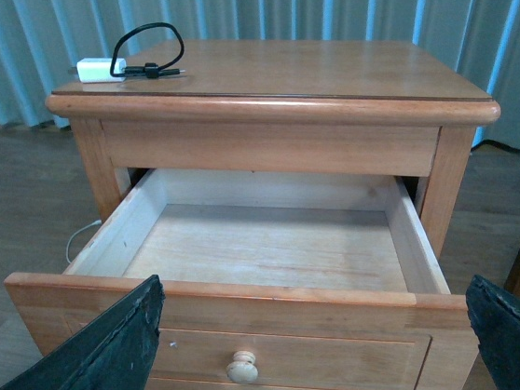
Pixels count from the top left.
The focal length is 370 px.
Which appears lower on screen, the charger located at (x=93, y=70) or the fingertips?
The fingertips.

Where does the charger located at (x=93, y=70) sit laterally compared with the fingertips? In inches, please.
8.7 inches left.

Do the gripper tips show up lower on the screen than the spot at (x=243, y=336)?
No.

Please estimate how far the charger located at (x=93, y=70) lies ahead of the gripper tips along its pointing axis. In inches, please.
14.5 inches.

